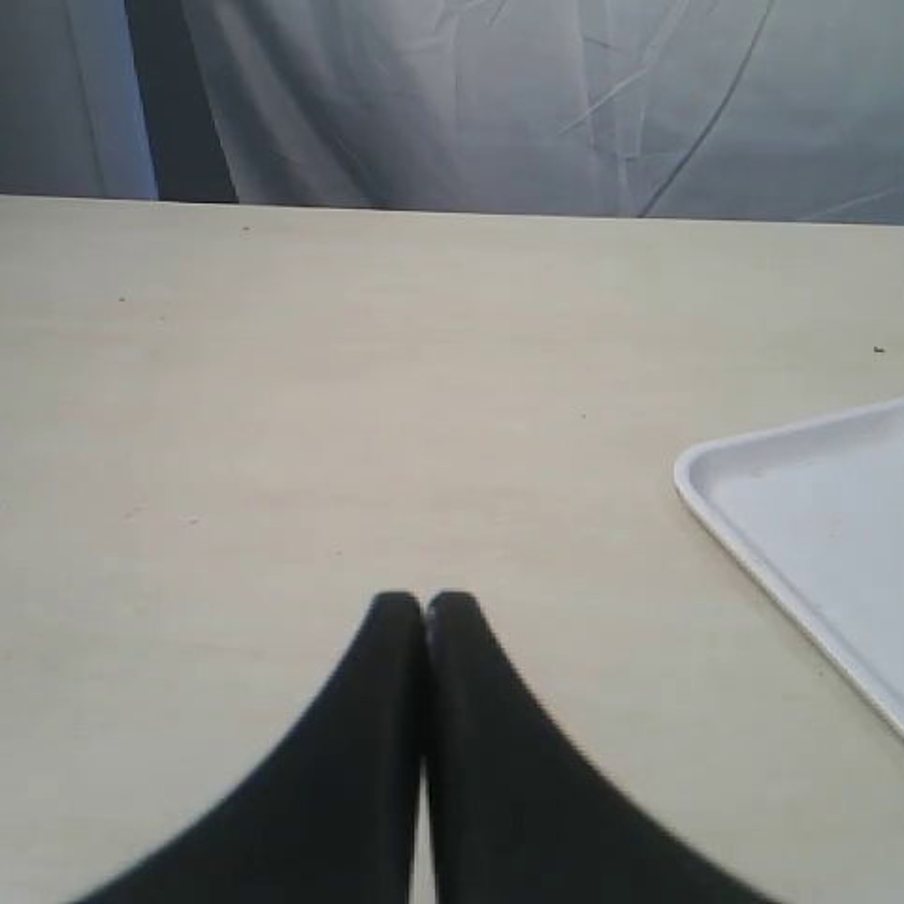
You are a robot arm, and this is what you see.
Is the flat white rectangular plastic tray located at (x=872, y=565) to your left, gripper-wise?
No.
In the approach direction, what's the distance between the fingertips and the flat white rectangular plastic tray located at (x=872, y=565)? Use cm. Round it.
Approx. 22 cm.
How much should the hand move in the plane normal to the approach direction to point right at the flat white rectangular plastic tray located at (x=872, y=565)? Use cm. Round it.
18 cm to the right, then 11 cm down.
